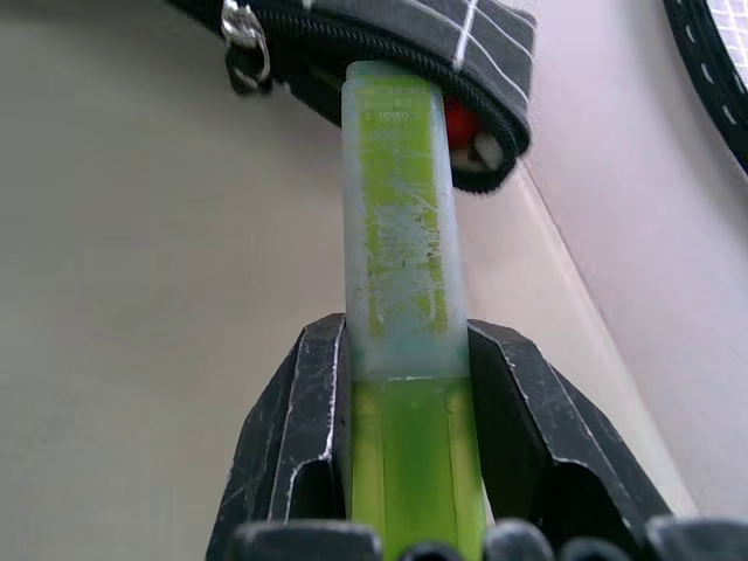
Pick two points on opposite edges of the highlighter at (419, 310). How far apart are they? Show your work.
Real span ~ 2.3 cm
Edge pixels: (346, 312), (464, 310)
Apparent span = sqrt((464 - 346)**2 + (312 - 310)**2) = 118 px
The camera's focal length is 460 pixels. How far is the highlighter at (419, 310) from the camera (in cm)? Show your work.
Depth = focal length * real span / apparent span = 460 * 2.3 / 118 = 9.0 cm
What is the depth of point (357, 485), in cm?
7.9
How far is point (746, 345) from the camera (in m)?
0.210
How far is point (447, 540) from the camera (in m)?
0.077
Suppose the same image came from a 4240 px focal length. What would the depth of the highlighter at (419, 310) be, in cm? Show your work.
Depth = focal length * real span / apparent span = 4240 * 2.3 / 118 = 82.6 cm
